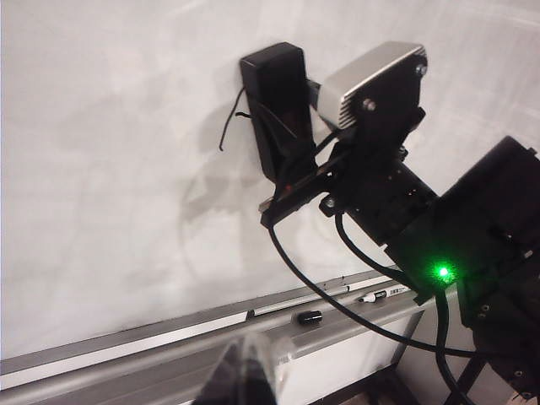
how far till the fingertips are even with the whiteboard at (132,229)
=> 22.6 cm
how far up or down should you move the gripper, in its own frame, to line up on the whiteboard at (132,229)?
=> 11.0 cm down
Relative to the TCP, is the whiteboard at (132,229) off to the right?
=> No
